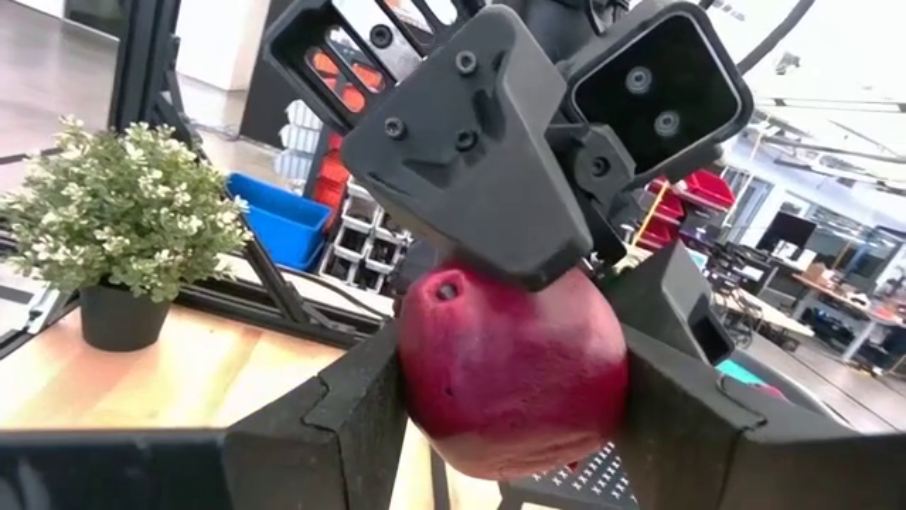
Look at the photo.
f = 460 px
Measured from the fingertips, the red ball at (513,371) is 2.9 cm away.
